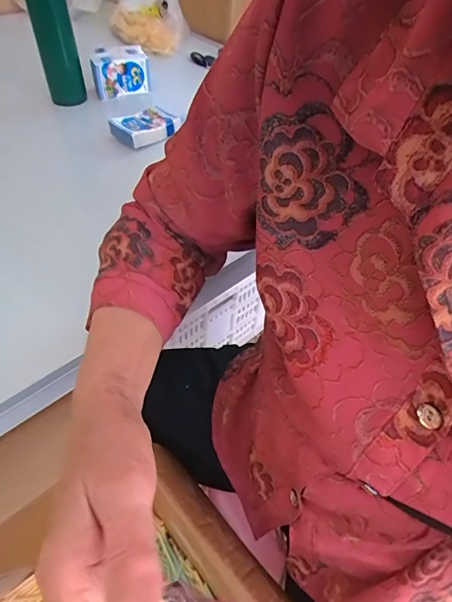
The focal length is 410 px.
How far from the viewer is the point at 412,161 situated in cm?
17.9

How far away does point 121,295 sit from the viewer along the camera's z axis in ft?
0.999

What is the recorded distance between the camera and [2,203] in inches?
42.48

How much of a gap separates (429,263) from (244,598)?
0.342 m

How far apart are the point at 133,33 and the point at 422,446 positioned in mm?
1277

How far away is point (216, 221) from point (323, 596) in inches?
15.47

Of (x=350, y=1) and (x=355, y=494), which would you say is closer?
(x=350, y=1)

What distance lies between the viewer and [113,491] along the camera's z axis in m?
0.182

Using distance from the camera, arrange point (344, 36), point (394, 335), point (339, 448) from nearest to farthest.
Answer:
point (344, 36), point (394, 335), point (339, 448)

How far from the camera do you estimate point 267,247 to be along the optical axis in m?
0.262

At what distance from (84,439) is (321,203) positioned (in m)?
0.180

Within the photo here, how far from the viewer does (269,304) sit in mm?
285

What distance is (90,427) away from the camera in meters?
0.211

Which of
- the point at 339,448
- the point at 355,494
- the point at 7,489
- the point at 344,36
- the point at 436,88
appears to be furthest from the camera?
the point at 7,489

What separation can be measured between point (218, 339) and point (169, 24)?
85.8 centimetres

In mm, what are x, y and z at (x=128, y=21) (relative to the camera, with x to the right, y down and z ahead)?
(-273, -787, 1143)

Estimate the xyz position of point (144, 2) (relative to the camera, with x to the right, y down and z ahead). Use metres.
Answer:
(-0.235, -0.860, 1.167)

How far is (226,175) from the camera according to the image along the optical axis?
274 millimetres

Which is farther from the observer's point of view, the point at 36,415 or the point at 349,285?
the point at 36,415

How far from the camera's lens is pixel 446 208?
0.177 m

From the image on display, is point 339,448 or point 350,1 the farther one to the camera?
point 339,448

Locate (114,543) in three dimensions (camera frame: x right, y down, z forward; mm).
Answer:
(-44, 96, 167)

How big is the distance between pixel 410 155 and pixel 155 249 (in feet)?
0.703
